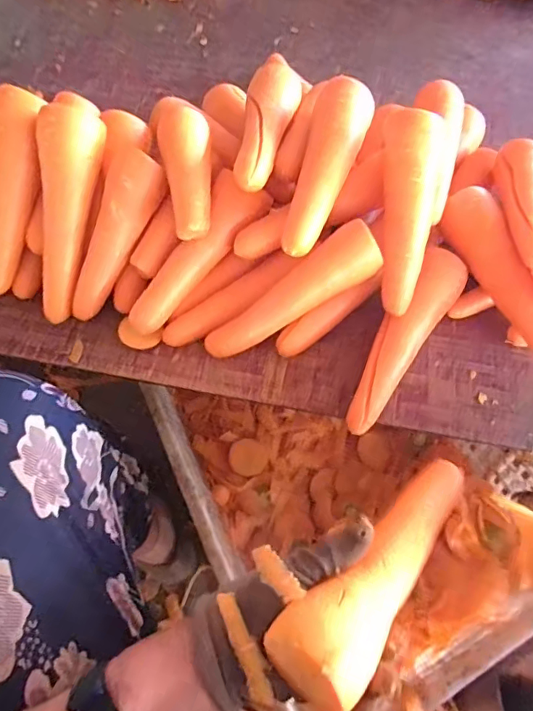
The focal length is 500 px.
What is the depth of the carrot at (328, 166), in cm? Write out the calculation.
Edges: (354, 78), (295, 256)
Physical size ≈ 18.2 cm
Size in pixels = √((354 - 295)² + (256 - 78)²) = 188 px
Depth = focal length × physical size / size in pixels = 500 × 18.2 / 188 = 48.4 cm
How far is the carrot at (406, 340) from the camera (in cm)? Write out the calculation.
Edges: (455, 254), (346, 426)
Physical size ≈ 20.4 cm
Size in pixels = √((455 - 346)² + (426 - 254)²) = 204 px
Depth = focal length × physical size / size in pixels = 500 × 20.4 / 204 = 50.0 cm
